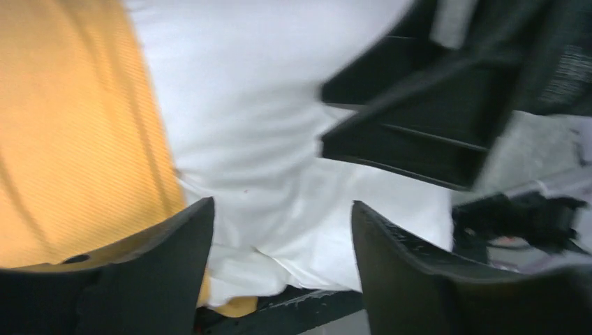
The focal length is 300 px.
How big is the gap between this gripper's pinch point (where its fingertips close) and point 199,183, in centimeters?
10.9

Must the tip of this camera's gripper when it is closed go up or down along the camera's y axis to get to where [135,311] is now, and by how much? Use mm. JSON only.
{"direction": "down", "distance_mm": 20}

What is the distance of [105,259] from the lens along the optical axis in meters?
0.076

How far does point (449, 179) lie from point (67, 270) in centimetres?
15.3

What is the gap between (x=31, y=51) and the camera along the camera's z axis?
217 millimetres

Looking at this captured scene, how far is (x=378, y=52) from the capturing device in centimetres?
21.3

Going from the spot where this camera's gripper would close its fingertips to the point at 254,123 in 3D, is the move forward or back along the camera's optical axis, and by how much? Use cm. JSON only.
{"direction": "forward", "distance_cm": 9.0}

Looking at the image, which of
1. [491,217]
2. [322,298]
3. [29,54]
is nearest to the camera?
[29,54]

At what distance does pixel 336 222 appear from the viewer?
285 millimetres

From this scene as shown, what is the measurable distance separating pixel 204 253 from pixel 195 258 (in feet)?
0.043

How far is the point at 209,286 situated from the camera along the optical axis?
26.1 cm

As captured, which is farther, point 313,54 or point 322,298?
point 322,298

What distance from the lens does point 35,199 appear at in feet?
0.715

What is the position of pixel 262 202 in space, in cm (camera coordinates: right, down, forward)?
(-2.6, 2.7, 24.1)

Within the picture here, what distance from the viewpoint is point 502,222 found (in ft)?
1.803

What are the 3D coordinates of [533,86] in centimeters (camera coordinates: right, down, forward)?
(9.9, -3.5, 12.4)

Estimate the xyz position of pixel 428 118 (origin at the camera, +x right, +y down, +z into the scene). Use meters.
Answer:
(0.064, -0.024, 0.144)

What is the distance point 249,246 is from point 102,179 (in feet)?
0.424

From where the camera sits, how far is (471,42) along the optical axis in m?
0.126

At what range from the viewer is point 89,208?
0.739 feet

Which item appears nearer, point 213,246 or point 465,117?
point 465,117

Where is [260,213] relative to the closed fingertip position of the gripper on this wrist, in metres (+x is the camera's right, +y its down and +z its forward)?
(-0.022, 0.018, 0.096)

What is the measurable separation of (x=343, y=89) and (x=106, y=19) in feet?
0.615

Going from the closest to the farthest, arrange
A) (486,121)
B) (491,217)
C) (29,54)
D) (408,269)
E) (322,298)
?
(408,269), (486,121), (29,54), (322,298), (491,217)

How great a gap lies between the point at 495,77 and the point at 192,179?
0.669ft

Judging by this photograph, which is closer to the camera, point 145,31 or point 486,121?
point 486,121

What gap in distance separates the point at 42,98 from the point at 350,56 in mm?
247
